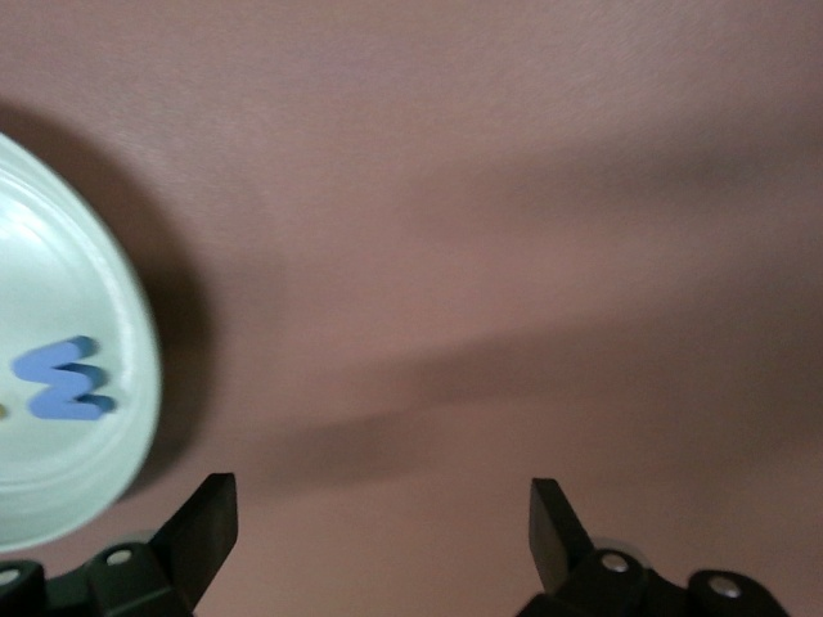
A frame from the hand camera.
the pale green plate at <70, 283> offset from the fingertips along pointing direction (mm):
53
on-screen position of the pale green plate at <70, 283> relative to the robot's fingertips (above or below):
above
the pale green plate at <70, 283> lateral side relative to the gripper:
left
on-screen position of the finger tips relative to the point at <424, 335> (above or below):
below
